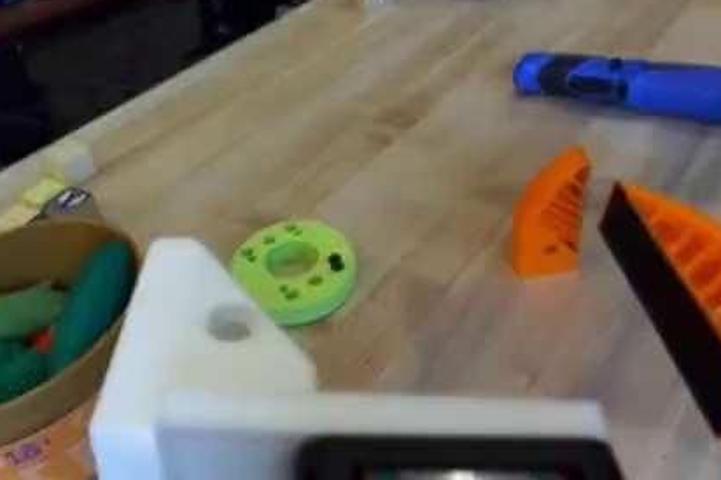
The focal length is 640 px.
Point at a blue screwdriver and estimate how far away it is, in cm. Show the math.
Position in the image: (641, 86)
Edge pixels: (637, 113), (642, 61)
Size in the image = √((642 − 637)² + (113 − 61)²) = 52 px
Real size ≈ 4.7 cm
Depth = focal length × real size / size in the image = 640 × 4.7 / 52 = 57.8 cm
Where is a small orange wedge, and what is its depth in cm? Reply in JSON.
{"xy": [553, 207], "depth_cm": 41.2}
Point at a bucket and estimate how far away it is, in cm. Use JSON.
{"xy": [2, 331], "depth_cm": 36.4}
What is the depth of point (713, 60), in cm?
64.8
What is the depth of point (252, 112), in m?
0.69
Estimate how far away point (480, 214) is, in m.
0.50
